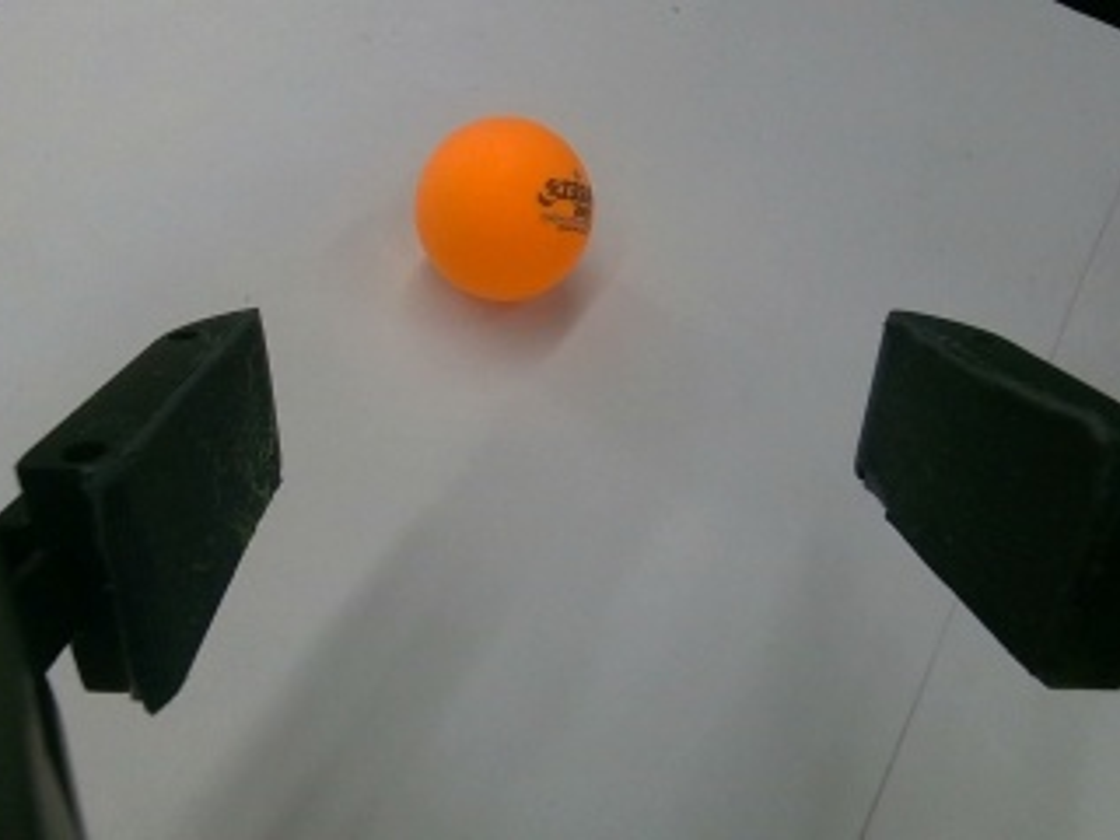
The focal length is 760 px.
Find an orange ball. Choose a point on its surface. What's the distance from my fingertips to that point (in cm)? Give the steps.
Where the fingertips would meet: pixel (554, 387), depth: about 10.8 cm
Orange ball: pixel (502, 208), depth: about 15.2 cm
Ahead = object depth - fingertip depth = 15.2 - 10.8 = 4.4 cm
Right of the fingertips: about -0.8 cm
Down from the fingertips: about -3.8 cm
Straight-line distance = sqrt(ahead^2 + right^2 + down^2) = sqrt(4.4^2 + (-0.8)^2 + (-3.8)^2) = 5.9 cm
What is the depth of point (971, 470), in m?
0.085
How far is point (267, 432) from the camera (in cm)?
10.1
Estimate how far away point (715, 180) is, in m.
0.214
